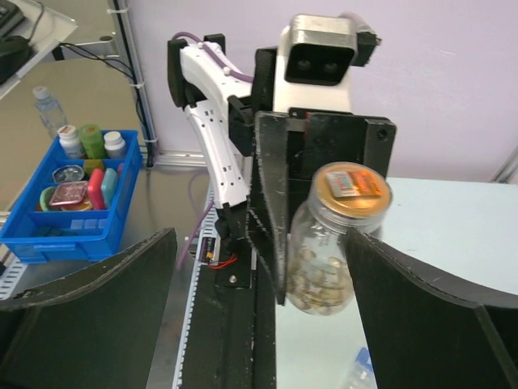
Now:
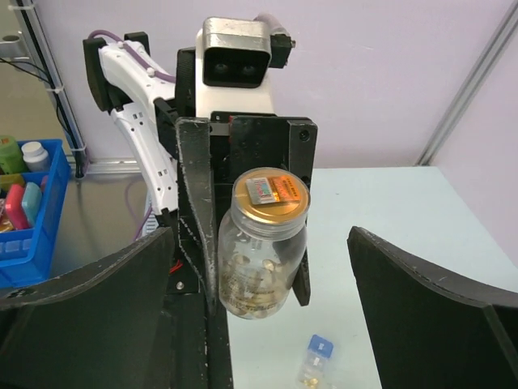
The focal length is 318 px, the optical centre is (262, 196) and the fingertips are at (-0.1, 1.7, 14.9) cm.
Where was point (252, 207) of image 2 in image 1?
[333, 198]
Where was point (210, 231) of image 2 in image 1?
[282, 223]
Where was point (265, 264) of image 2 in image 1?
[331, 262]
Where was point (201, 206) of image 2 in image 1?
[274, 197]
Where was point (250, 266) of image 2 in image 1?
[316, 262]
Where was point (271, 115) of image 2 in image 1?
[348, 113]
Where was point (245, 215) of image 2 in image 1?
[326, 206]
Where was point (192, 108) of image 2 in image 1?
[266, 105]
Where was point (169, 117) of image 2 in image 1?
[241, 114]
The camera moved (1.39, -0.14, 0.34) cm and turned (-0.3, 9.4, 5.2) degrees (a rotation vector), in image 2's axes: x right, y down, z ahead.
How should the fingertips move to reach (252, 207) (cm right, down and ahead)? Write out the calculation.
Same point in image 1: (333, 198)
Lens distortion: small
With the camera's turn undone = (333, 198) rotated by (0.3, -9.4, -5.2) degrees = (280, 192)
Parallax in x = 280 - 252 = 28 px
Pixels from centre = 280 - 262 = 18 px
Depth = (focal length · move right - pixels from centre · move ahead) / parallax = (318 · 1.39 - 18 · 0.34) / 28 = (442.02 - 6.12) / 28 = 435.9 / 28 = 15.6 cm
Right of the camera = (x - centre x) · depth / focal length = (252 - 262) · 15.6 / 318 = -0.5 cm
Down from the camera = (y - centre y) · depth / focal length = (207 - 196) · 15.6 / 318 = 0.5 cm
From the fingertips = (right, down, depth) - fingertips = (-0.5, 0.5, 15.6) - (-0.1, 1.7, 14.9) = (-0.4, -1.2, 0.7) cm
Between the fingers? maybe
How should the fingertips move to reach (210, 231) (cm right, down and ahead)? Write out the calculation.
Same point in image 1: (282, 223)
Lens distortion: small
With the camera's turn undone = (282, 223) rotated by (0.3, -9.4, -5.2) degrees = (232, 222)
Parallax in x = 232 - 210 = 22 px
Pixels from centre = 232 - 262 = -30 px
Depth = (focal length · move right - pixels from centre · move ahead) / parallax = (318 · 1.39 - (-30) · 0.34) / 22 = (442.02 - (-10.2)) / 22 = 452.22 / 22 = 20.6 cm
Right of the camera = (x - centre x) · depth / focal length = (210 - 262) · 20.6 / 318 = -3.4 cm
Down from the camera = (y - centre y) · depth / focal length = (231 - 196) · 20.6 / 318 = 2.3 cm
From the fingertips = (right, down, depth) - fingertips = (-3.4, 2.3, 20.6) - (-0.1, 1.7, 14.9) = (-3.3, 0.6, 5.7) cm
Between the fingers? no
